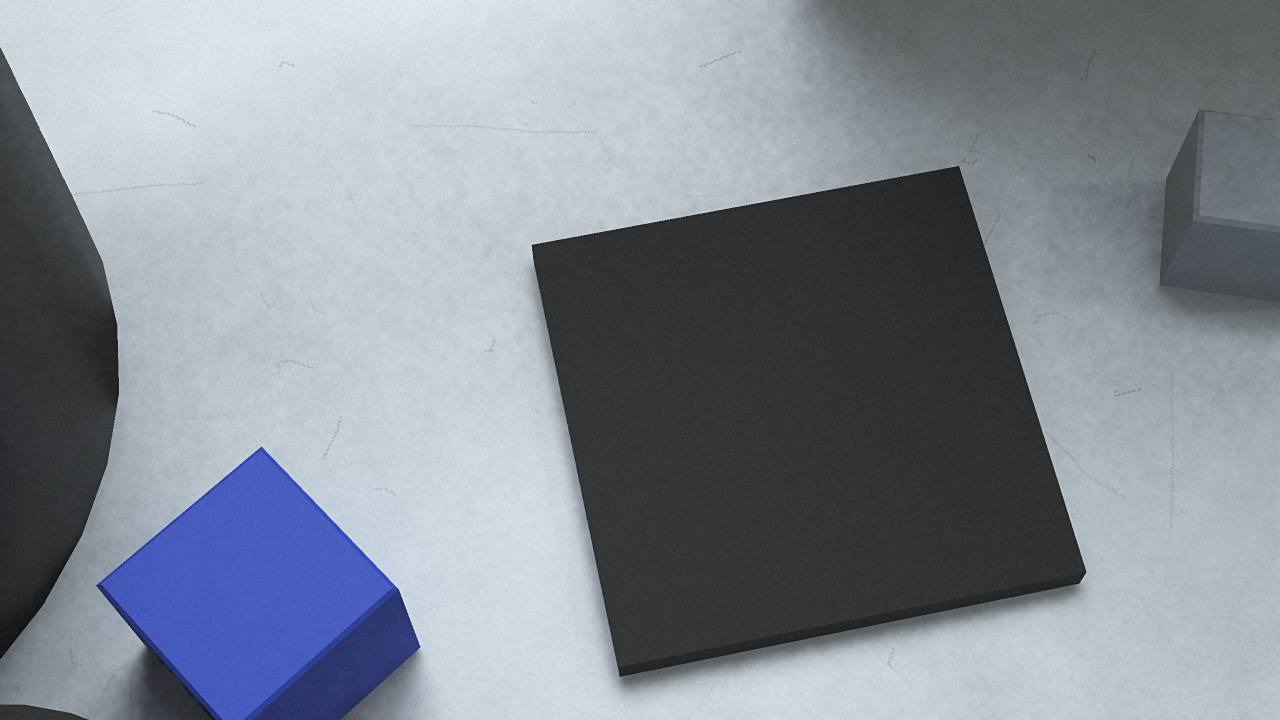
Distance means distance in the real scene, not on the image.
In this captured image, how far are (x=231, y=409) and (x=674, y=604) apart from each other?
109 mm

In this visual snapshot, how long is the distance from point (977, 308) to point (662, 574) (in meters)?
0.093

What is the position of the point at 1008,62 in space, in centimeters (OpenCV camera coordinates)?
(8.8, -7.1, 47.6)

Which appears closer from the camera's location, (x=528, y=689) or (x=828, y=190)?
(x=528, y=689)

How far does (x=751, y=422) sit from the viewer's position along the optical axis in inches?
16.92

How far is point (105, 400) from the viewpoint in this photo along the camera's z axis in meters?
0.431

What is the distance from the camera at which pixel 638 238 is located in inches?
17.66

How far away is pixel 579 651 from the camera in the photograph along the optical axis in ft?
1.368

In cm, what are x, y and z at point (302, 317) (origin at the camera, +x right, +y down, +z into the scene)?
(-7.6, -1.0, 44.9)

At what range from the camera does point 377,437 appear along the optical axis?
1.434ft

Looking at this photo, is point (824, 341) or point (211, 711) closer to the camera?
point (211, 711)

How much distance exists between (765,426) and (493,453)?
0.196ft

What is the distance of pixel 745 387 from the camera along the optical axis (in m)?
0.433

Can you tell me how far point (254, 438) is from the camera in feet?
1.434

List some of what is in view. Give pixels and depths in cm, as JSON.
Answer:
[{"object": "tile", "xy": [799, 420], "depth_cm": 43.0}]

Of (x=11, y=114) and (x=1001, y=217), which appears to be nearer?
(x=11, y=114)

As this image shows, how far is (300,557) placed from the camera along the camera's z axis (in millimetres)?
382

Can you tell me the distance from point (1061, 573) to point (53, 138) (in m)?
0.252
